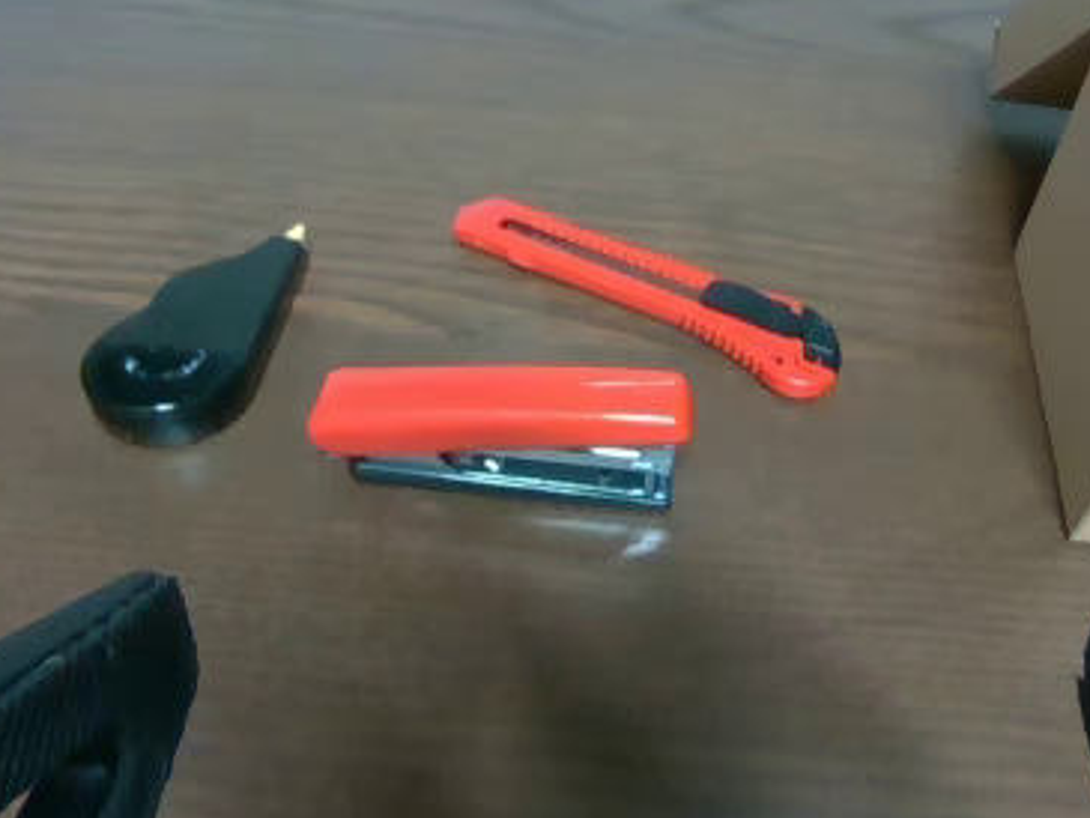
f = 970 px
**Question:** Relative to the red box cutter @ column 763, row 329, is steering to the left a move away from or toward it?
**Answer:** Away from.

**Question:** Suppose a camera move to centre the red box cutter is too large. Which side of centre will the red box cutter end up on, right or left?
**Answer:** Left.

